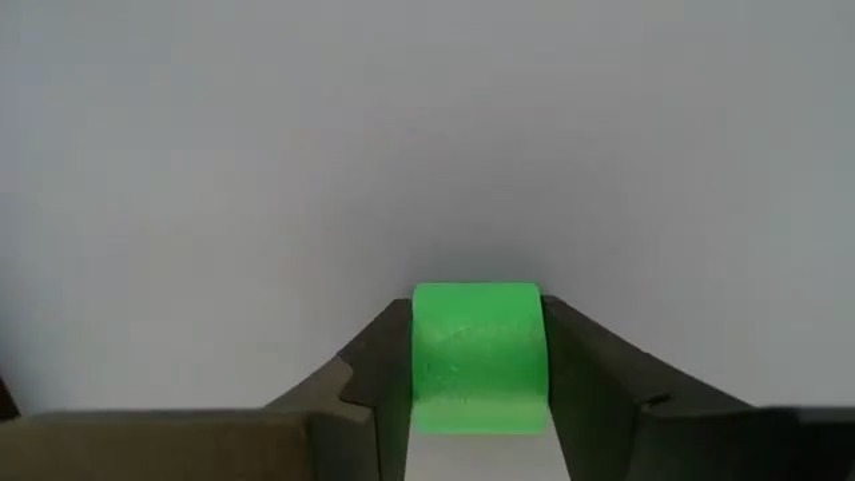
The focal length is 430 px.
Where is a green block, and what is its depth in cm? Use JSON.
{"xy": [478, 334], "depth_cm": 9.5}
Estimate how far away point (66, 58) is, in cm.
11.2
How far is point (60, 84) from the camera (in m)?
0.114
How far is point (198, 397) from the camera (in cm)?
13.7
